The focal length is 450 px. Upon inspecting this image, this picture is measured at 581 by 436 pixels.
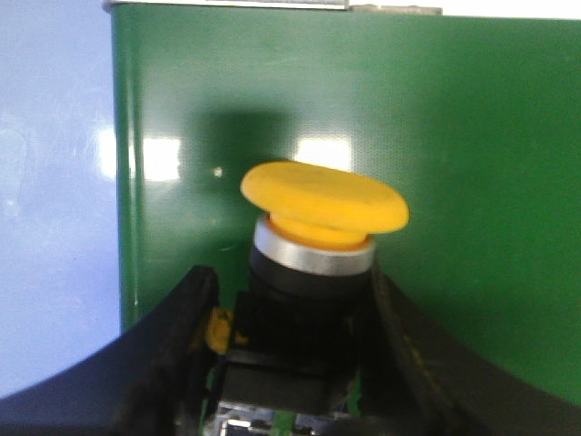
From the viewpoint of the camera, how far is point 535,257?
16.3 cm

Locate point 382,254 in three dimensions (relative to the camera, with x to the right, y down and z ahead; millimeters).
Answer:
(33, 13, 159)

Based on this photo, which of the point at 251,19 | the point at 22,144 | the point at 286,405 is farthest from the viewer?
the point at 22,144

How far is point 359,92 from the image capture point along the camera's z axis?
150mm

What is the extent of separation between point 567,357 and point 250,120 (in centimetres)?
14.5

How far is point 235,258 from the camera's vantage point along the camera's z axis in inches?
6.16

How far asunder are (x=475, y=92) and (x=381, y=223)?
0.075 meters

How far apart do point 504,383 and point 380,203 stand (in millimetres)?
48

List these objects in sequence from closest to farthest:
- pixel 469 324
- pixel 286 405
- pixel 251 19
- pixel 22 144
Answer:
pixel 286 405
pixel 251 19
pixel 469 324
pixel 22 144

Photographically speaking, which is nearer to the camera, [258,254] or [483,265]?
[258,254]

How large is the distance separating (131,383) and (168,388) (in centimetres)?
1.5

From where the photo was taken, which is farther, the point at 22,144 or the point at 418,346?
the point at 22,144

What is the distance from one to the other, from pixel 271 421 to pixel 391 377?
0.121ft

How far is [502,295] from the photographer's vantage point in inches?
6.46

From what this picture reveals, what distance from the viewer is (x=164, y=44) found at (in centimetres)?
14.3

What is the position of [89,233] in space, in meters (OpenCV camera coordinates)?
(-0.095, 0.007, 0.215)

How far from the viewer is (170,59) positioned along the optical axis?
144 millimetres

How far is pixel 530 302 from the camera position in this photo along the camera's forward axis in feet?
0.542

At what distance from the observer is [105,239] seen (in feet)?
0.706

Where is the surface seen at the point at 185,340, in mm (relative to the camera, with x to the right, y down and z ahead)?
(-21, 24, 91)

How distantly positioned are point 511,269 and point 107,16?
0.200m

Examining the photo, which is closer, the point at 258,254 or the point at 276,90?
the point at 258,254

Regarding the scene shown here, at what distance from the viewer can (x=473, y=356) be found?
83mm
